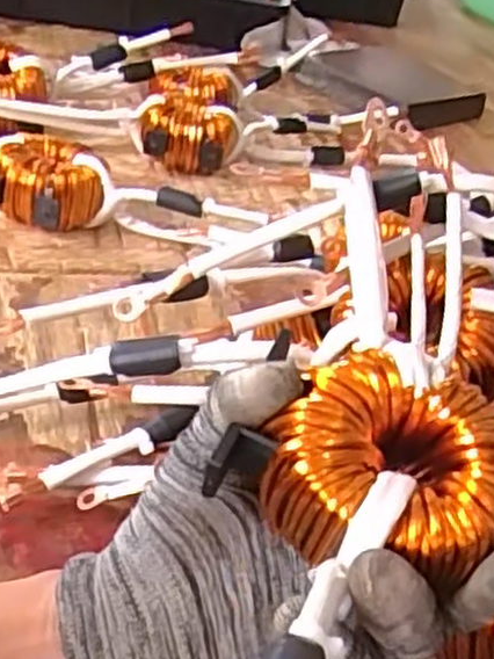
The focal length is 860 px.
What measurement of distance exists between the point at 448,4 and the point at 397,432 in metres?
1.287

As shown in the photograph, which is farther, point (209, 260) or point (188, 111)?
point (188, 111)

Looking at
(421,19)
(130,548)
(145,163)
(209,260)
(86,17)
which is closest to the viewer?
(130,548)

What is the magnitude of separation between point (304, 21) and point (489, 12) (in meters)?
0.490

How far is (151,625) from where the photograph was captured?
272 millimetres

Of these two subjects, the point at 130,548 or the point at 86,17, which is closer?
the point at 130,548

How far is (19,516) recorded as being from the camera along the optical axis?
40.6cm

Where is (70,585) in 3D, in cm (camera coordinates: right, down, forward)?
(-6.0, 8.7, 29.0)

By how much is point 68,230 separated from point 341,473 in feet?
1.362

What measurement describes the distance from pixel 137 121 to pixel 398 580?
0.569 m

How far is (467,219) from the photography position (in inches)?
16.75

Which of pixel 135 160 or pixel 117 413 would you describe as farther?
pixel 135 160

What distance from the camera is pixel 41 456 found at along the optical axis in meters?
0.444

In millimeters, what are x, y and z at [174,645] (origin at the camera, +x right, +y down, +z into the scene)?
(-23, 100, 269)

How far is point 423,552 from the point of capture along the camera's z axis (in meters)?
0.246

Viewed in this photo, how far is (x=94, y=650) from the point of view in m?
0.273

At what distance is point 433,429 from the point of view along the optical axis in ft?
0.927

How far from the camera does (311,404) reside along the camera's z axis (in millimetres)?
270

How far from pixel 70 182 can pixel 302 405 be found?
387 millimetres

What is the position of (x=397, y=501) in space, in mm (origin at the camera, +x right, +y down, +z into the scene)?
(44, 50, 248)

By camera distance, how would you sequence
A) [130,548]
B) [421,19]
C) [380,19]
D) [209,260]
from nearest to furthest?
1. [130,548]
2. [209,260]
3. [380,19]
4. [421,19]

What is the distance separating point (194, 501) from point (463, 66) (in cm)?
101.9

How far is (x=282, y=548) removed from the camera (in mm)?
287
